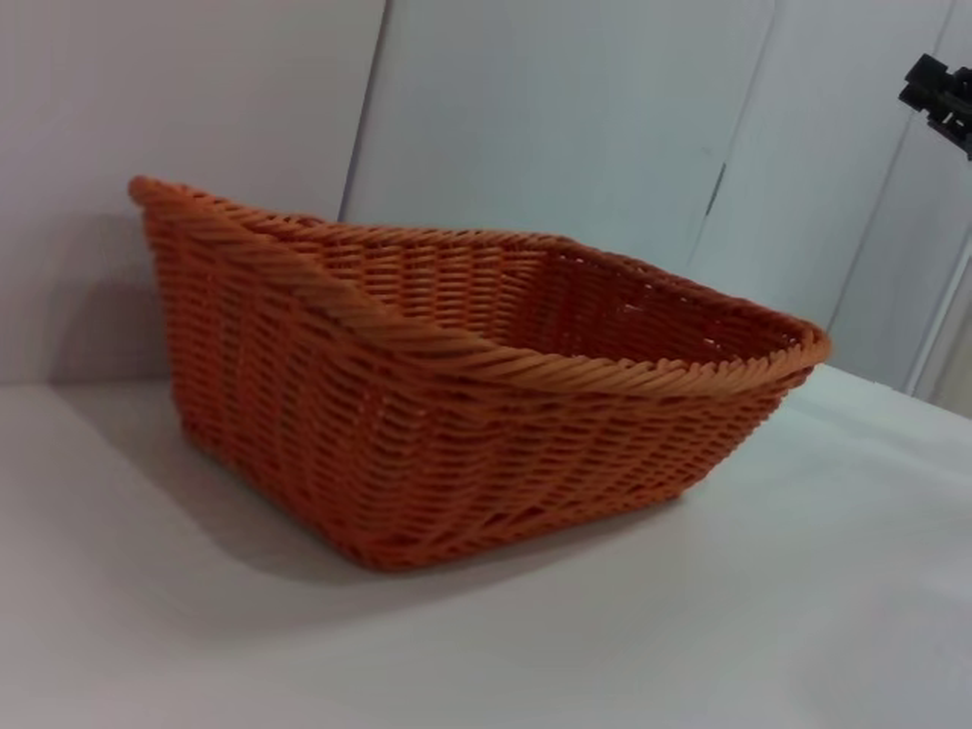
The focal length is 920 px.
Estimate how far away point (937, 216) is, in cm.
135.0
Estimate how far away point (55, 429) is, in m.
0.397
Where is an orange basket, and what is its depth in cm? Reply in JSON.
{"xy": [457, 412], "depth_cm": 30.0}
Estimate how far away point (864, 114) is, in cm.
102.0
